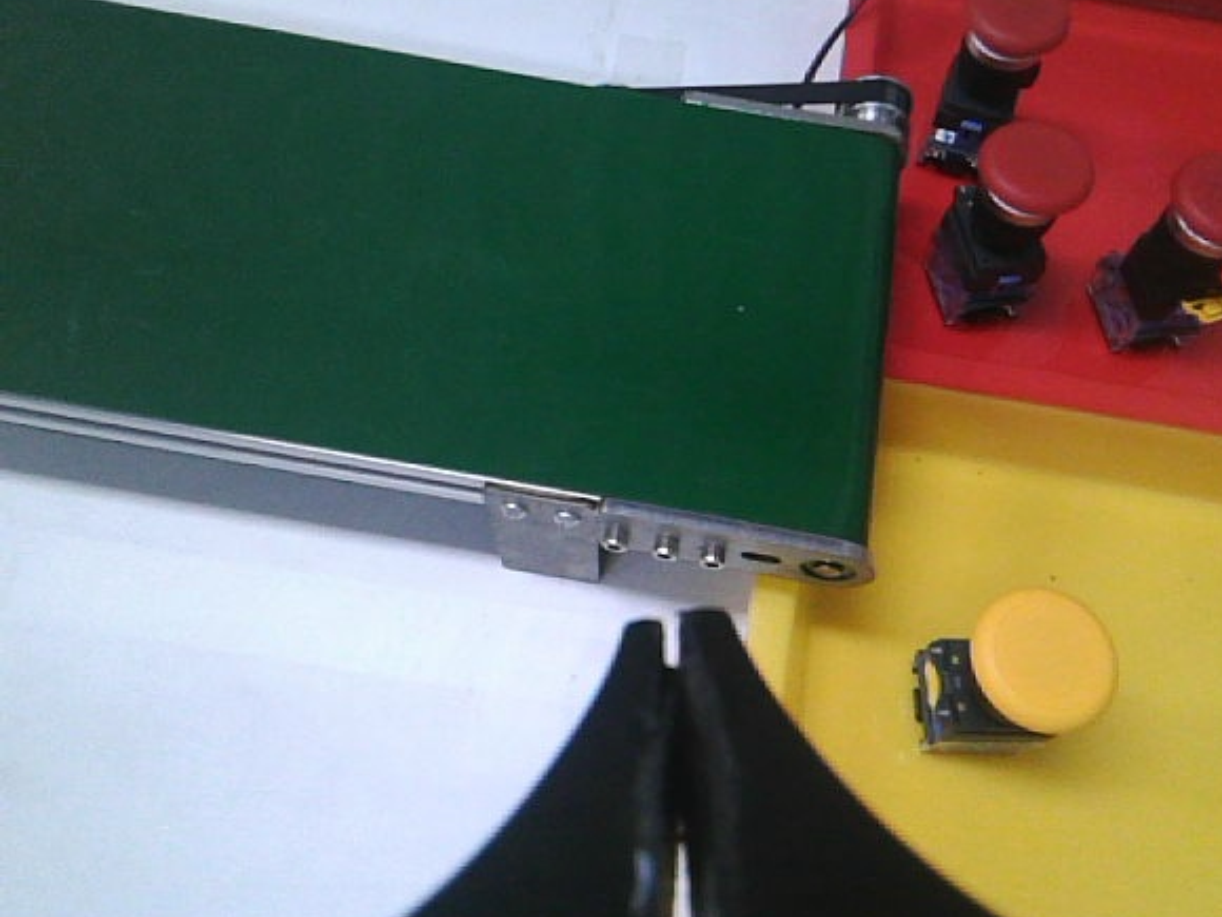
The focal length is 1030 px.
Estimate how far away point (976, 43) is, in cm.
37.8
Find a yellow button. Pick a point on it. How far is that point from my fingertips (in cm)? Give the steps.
Where the fingertips would meet: pixel (693, 699), depth ≈ 11.7 cm
Yellow button: pixel (1041, 654), depth ≈ 27.1 cm
Ahead = object depth − fingertip depth = 27.1 − 11.7 = 15.4 cm
Right of the fingertips ≈ 9.4 cm
Down from the fingertips ≈ 3.0 cm
Straight-line distance = √(ahead² + right² + down²) = √(15.4² + 9.4² + 3.0²) = 18.3 cm
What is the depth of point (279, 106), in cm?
34.6
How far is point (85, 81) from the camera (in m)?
0.346
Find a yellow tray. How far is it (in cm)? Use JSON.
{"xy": [1187, 818], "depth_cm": 32.8}
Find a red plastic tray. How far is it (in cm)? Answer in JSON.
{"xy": [1159, 89], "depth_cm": 46.4}
